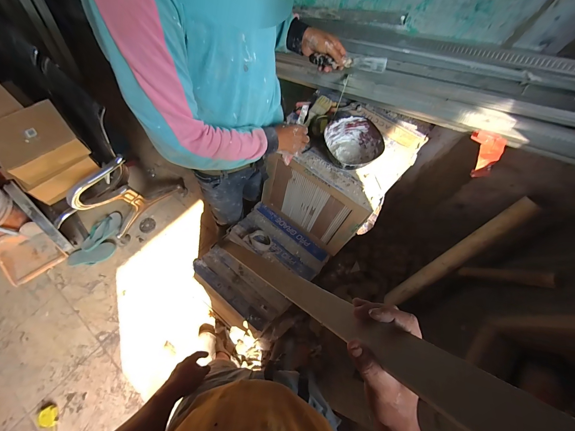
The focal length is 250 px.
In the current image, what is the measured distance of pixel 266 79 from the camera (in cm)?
57.0

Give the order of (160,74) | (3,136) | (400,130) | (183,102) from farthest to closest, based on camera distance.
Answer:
(3,136) > (400,130) > (183,102) > (160,74)

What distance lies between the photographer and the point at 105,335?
1367 mm

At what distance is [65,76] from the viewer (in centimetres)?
109.7

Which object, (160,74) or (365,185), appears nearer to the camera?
(160,74)

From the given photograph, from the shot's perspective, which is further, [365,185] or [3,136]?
[3,136]

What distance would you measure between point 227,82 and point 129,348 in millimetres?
1483

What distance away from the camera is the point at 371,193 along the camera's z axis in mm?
767

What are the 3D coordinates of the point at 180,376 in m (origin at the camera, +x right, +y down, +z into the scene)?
(-0.252, 0.381, 0.594)

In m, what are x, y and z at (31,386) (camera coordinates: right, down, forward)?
(-1.309, 0.878, 1.288)

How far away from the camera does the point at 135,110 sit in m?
0.42

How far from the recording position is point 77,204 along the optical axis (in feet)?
3.65

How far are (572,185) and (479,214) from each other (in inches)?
15.56

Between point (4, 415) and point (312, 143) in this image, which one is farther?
point (4, 415)

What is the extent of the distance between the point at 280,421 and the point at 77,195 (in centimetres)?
122.4

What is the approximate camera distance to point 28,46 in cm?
118.4

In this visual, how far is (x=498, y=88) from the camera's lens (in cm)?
66.2

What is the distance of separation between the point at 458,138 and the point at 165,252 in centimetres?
160.1

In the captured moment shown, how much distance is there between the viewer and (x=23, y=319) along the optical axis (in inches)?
54.57

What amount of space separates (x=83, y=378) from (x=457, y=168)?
2.03 meters

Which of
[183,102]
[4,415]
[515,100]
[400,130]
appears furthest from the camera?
[4,415]

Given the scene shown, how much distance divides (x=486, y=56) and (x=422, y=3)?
0.23 metres

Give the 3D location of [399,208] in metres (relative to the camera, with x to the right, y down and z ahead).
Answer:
(0.638, -0.043, 1.431)
